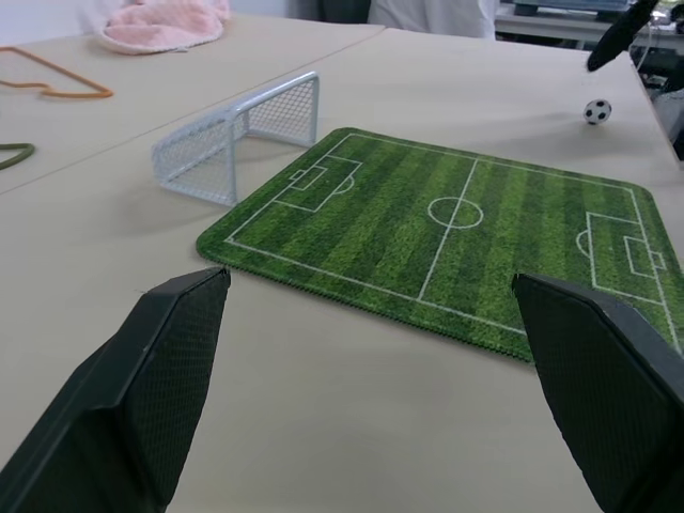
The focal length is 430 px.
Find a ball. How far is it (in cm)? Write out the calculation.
Position in the image: (596, 111)
Opposite edges: (584, 112), (610, 112)
Apparent size = 610 − 584 = 26 px
Real size ≈ 2.3 cm
Depth = focal length × real size / apparent size = 430 × 2.3 / 26 = 38.0 cm
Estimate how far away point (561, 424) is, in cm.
8.1
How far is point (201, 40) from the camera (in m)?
0.637
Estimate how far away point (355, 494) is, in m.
0.122
